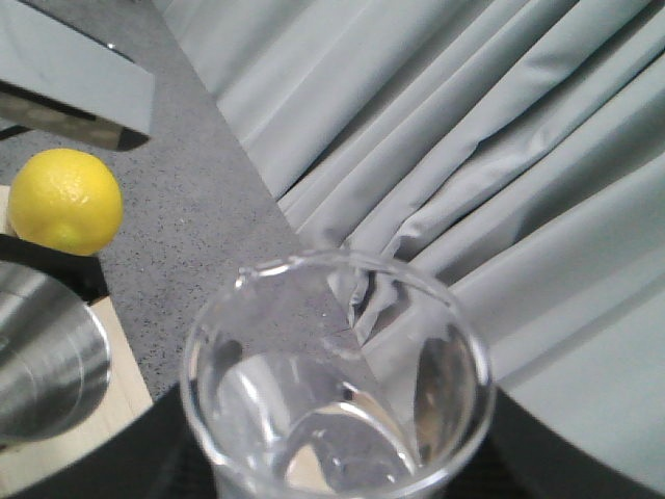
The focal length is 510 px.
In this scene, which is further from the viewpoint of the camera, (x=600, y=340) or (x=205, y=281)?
(x=600, y=340)

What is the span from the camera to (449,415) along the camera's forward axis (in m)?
0.094

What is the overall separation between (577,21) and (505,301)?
28.9 centimetres

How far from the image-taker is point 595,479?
0.066 m

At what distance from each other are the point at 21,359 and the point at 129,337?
0.256 m

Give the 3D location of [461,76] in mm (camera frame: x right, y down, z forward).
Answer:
(136, -176, 554)

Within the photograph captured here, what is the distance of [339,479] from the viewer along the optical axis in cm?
10.2

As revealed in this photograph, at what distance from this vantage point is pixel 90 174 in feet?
1.048

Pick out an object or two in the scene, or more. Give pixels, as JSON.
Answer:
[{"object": "clear glass beaker", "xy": [339, 386]}]

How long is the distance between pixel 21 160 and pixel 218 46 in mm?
422

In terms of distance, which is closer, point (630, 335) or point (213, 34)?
point (630, 335)

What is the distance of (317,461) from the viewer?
0.106 meters

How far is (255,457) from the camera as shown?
101 millimetres

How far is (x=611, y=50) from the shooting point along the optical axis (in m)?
0.505

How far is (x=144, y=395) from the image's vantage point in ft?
1.076

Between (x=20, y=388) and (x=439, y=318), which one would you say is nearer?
(x=439, y=318)

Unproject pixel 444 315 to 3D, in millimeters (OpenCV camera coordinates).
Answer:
(21, 15, 101)

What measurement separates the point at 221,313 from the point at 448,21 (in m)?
0.603
